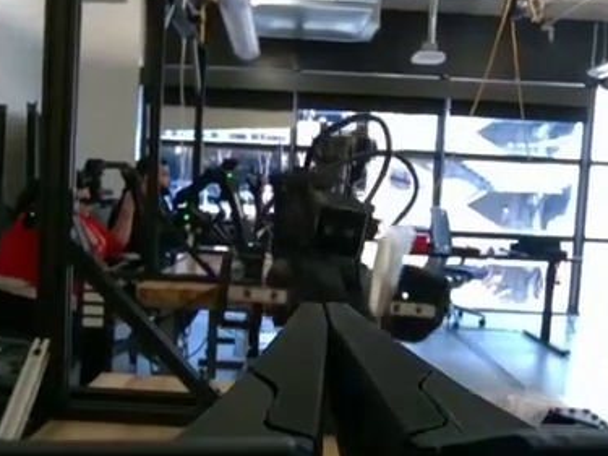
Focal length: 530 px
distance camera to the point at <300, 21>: 384.2 centimetres.
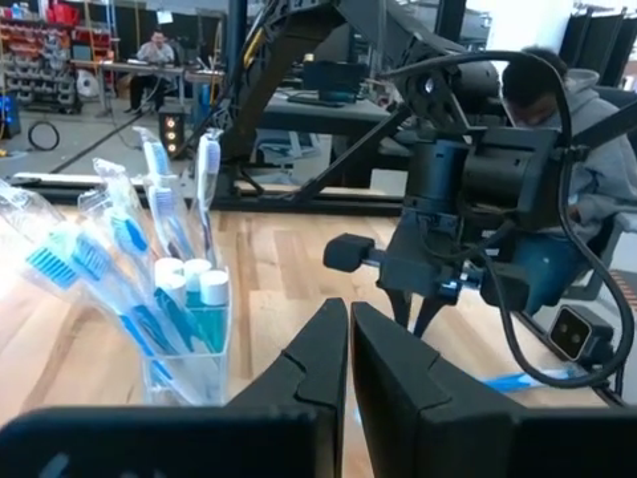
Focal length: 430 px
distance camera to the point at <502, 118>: 36.0 centimetres.
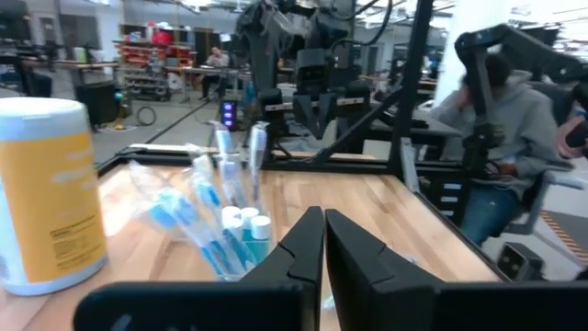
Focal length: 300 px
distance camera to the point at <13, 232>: 29.3 centimetres.
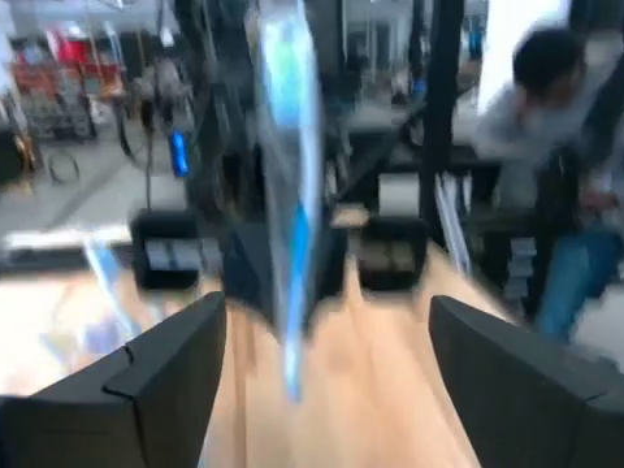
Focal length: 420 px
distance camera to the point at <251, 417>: 41.1 centimetres.
